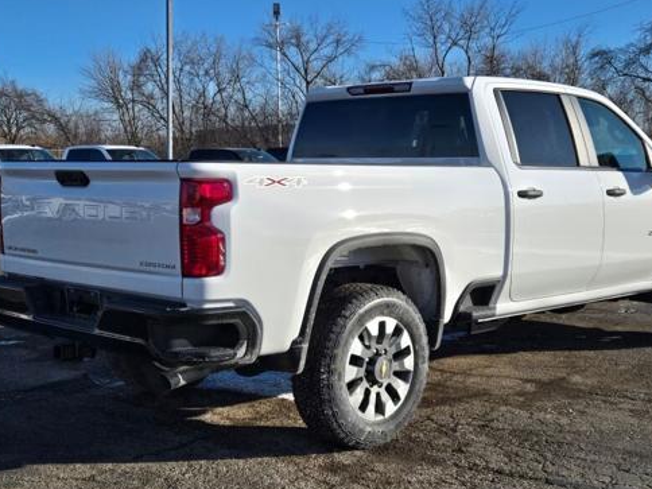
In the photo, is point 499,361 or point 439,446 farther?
point 499,361

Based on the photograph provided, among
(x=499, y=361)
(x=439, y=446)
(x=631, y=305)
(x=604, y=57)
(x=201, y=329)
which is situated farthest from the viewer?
(x=604, y=57)

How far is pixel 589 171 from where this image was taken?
588cm

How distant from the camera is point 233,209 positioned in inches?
150

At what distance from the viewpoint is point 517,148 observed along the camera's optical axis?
549cm

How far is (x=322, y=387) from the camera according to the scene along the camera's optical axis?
4275mm

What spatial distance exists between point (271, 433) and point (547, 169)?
96.2 inches

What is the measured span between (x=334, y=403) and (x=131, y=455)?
3.71 feet

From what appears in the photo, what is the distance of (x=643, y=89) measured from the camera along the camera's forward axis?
38613 mm

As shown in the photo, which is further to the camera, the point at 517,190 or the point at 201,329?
the point at 517,190

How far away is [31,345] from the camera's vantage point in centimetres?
721

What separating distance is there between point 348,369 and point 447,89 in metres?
2.14

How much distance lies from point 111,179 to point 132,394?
1998 millimetres

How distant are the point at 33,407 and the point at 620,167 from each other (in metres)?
4.39

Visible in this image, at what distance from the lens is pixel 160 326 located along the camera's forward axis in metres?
3.84

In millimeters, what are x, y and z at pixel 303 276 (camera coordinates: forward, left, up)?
(4134, 107, -156)

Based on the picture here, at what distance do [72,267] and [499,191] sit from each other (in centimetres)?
249

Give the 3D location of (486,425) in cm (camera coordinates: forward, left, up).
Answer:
(497, -94, -106)

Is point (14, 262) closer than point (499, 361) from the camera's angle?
Yes

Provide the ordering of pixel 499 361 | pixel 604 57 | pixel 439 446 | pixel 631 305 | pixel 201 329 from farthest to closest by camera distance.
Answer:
pixel 604 57 → pixel 631 305 → pixel 499 361 → pixel 439 446 → pixel 201 329

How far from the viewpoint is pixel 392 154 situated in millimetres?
5890

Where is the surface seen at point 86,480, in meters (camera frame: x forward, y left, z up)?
(4.17, 1.16, -1.14)

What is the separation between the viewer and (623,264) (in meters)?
6.21
